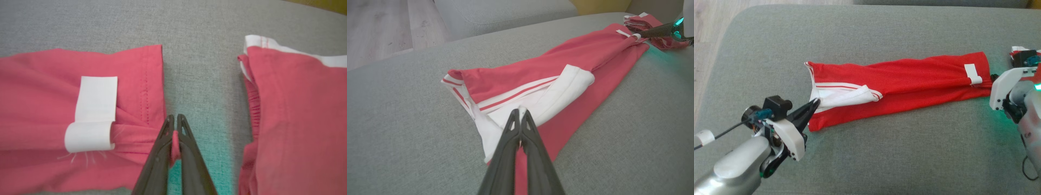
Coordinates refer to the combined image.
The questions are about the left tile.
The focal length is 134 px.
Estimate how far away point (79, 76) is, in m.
0.102
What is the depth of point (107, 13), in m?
0.156
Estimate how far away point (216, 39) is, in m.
0.145
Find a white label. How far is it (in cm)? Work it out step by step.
Position in the image: (94, 108)
Edge pixels: (74, 113), (115, 115)
Size in pixels = sqrt((115 - 74)**2 + (115 - 113)**2) = 41 px
True size ~ 2.7 cm
Distance = focal length * true size / size in pixels = 134 * 2.7 / 41 = 8.8 cm
